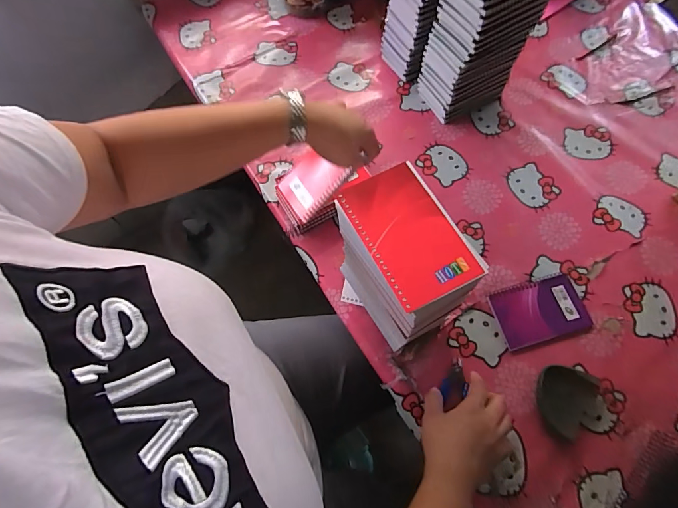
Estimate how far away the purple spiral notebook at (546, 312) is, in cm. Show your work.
Edge pixels: (498, 325), (582, 301)
True span ≈ 12.6 cm
Apparent span = √((582 − 498)² + (325 − 301)²) = 87 px
Focal length ≈ 380 px
Distance = focal length × true span / apparent span = 380 × 12.6 / 87 = 55.0 cm
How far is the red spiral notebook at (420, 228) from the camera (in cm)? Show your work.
Edge pixels: (369, 178), (449, 293)
True span ≈ 12.7 cm
Apparent span = √((449 − 369)² + (293 − 178)²) = 140 px
Distance = focal length × true span / apparent span = 380 × 12.7 / 140 = 34.5 cm
